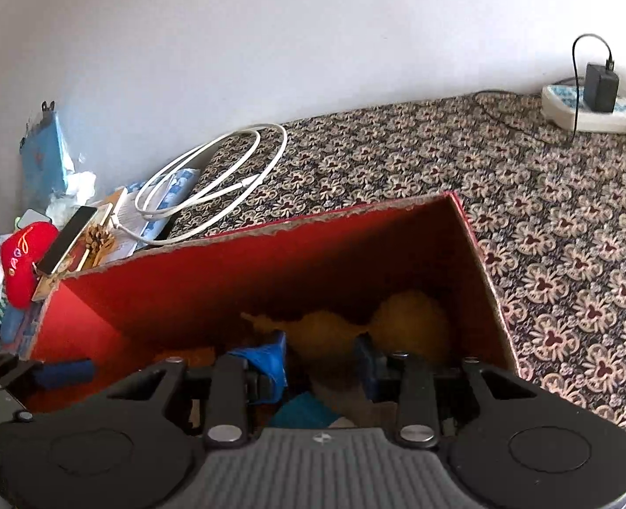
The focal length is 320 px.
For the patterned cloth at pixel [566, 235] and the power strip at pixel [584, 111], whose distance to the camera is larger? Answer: The power strip.
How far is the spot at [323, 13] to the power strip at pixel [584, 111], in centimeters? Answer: Approx. 40 cm.
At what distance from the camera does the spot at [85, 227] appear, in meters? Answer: Approx. 0.48 m.
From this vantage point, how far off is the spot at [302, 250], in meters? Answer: Approx. 0.17 m.
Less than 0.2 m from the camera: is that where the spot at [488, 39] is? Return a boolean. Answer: False
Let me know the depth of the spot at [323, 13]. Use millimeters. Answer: Approx. 399 mm.
